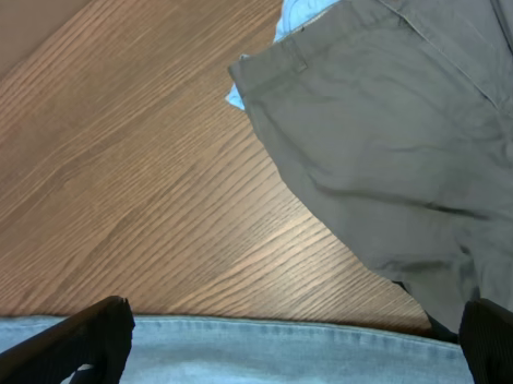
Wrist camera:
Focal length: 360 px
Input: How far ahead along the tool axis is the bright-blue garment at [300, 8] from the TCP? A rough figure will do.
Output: 35 cm.
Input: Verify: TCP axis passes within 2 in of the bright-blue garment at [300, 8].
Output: No.
